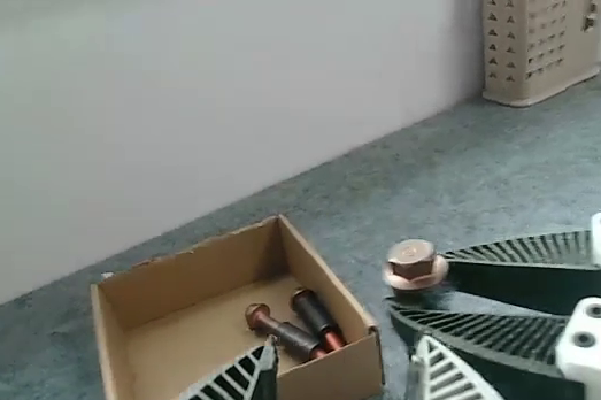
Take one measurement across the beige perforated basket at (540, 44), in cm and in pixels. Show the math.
True size ≈ 12.6 cm
Edge pixels: (484, 51), (600, 51)
Size in pixels = 600 - 484 = 116 px
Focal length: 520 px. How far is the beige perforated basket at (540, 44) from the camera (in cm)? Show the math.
Depth = focal length · true size / size in pixels = 520 · 12.6 / 116 = 56.5 cm
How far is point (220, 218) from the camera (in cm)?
51.6
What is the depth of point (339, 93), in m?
0.538
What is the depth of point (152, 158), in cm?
46.9
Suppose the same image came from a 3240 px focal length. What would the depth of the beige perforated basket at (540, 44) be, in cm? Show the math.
Depth = focal length · true size / size in pixels = 3240 · 12.6 / 116 = 351.9 cm
